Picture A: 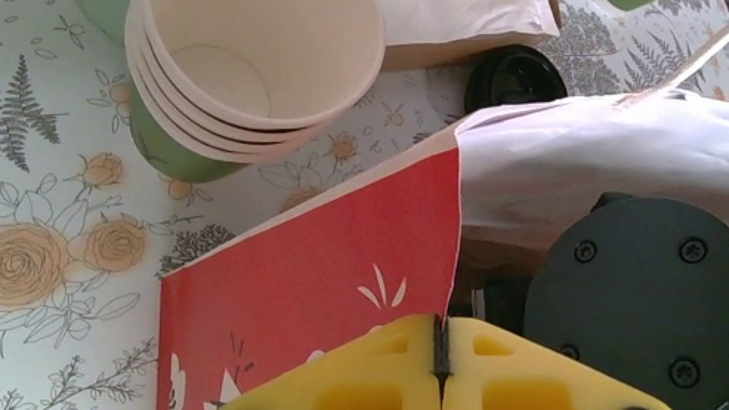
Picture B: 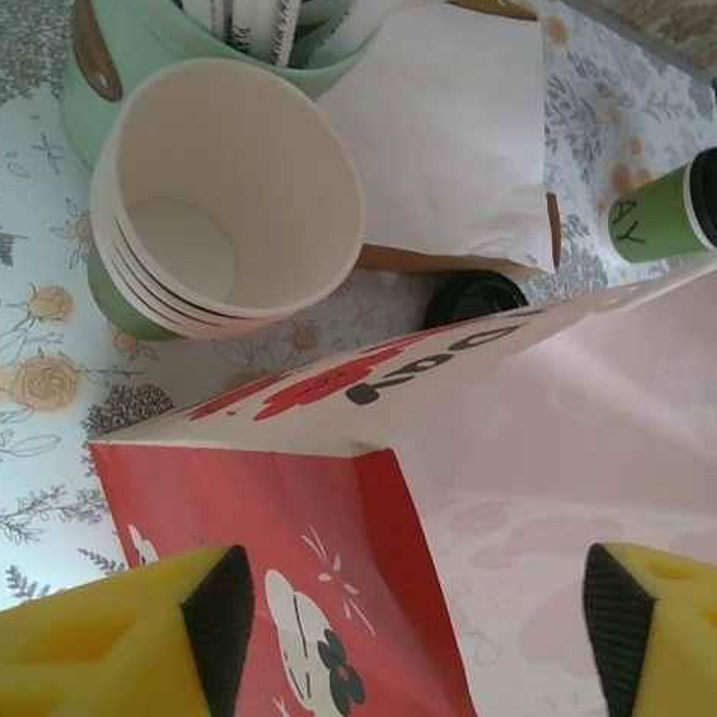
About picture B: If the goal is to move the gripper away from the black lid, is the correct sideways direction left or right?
left
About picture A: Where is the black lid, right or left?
right
